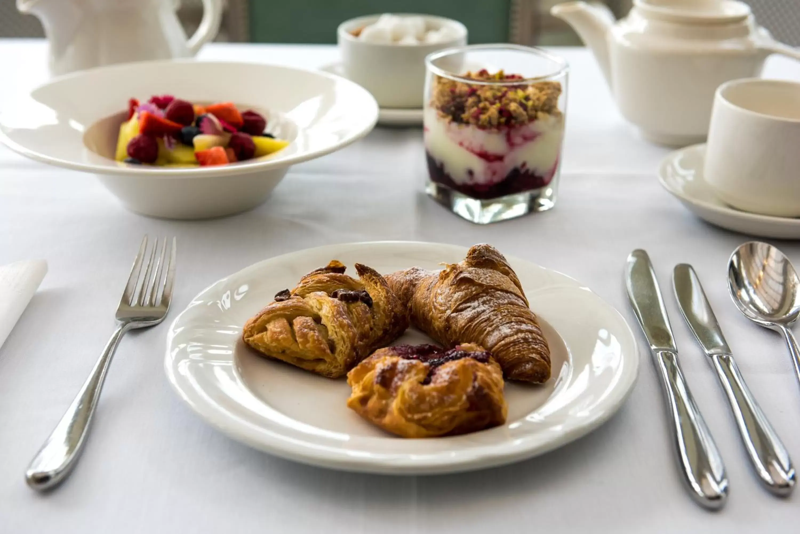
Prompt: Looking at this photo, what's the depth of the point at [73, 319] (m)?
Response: 0.576 m.

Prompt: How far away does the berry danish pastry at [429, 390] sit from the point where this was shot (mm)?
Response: 466 mm.

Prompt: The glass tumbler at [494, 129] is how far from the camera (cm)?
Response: 66.7 cm.

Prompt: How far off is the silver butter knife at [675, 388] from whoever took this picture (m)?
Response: 0.510 m.

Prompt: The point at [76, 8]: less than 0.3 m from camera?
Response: No.

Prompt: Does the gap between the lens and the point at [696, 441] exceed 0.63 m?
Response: No.

